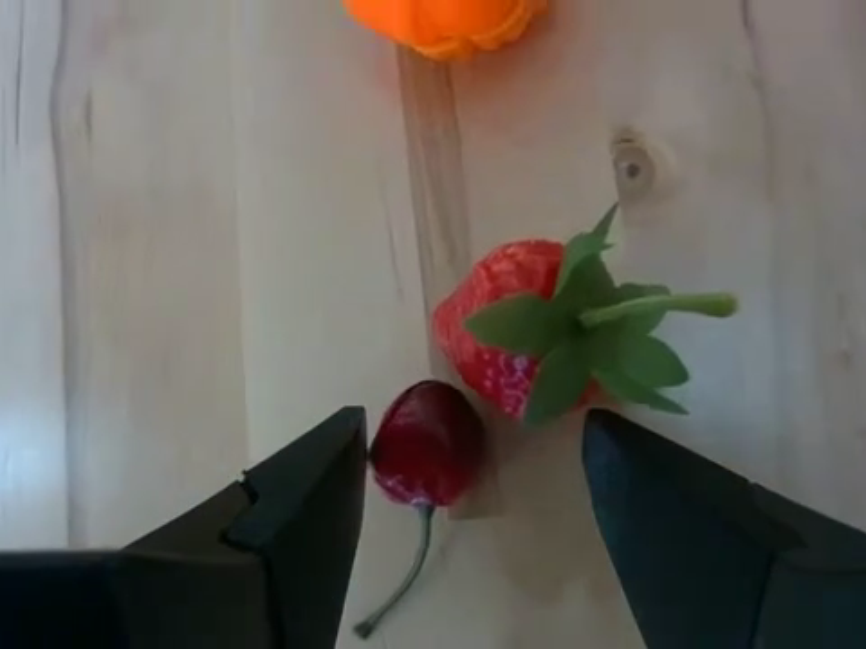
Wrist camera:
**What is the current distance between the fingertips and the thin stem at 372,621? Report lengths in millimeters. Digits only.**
47

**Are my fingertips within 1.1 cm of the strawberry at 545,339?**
nope

